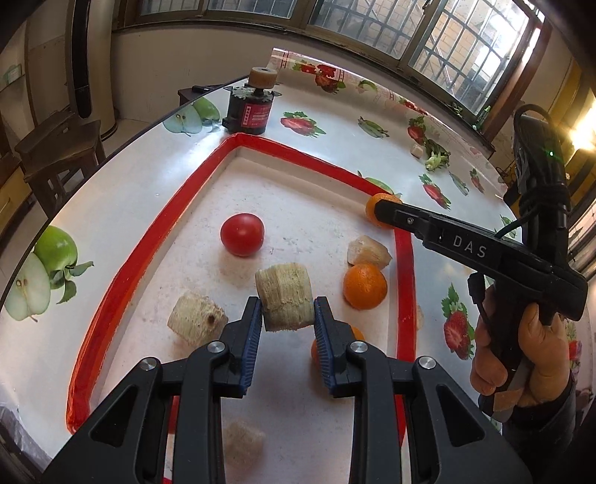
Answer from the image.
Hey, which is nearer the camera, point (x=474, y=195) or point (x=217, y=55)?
Point (x=474, y=195).
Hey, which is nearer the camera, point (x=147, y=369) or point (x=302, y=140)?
Point (x=147, y=369).
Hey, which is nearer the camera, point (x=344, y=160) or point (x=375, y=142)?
Point (x=344, y=160).
